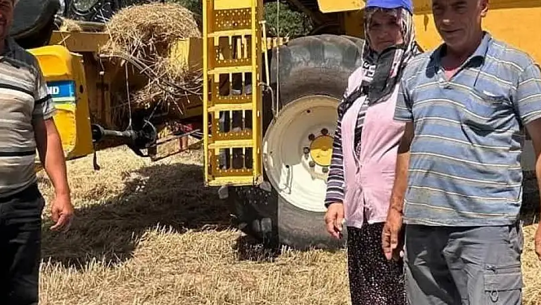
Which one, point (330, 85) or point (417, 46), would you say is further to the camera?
point (330, 85)

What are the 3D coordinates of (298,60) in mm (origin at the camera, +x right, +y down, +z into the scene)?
(187, -617, 5251)

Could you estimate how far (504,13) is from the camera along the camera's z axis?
5.33 m

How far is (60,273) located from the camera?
499cm

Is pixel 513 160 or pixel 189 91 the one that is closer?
pixel 513 160

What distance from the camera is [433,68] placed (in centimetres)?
256

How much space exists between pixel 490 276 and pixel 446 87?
0.61 meters

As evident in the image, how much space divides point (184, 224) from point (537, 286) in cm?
309

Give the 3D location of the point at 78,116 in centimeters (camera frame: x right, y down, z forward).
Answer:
(-123, -23, 509)

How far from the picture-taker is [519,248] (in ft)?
8.17

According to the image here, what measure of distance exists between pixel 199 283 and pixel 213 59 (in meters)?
1.43

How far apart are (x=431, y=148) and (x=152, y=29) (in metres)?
3.79

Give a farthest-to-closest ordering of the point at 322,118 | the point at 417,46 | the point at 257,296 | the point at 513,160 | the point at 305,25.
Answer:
the point at 305,25
the point at 322,118
the point at 257,296
the point at 417,46
the point at 513,160

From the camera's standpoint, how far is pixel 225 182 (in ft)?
16.4

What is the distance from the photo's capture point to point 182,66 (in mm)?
5882

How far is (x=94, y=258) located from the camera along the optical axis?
17.6ft

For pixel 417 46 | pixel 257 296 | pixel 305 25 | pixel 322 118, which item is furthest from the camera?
pixel 305 25

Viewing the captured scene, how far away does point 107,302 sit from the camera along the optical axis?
452 centimetres

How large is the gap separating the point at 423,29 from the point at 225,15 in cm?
136

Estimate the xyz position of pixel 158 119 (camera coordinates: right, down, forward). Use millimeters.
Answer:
(-905, -267, 6356)

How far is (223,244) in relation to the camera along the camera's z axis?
222 inches

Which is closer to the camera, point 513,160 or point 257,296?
point 513,160

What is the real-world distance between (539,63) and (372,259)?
265cm
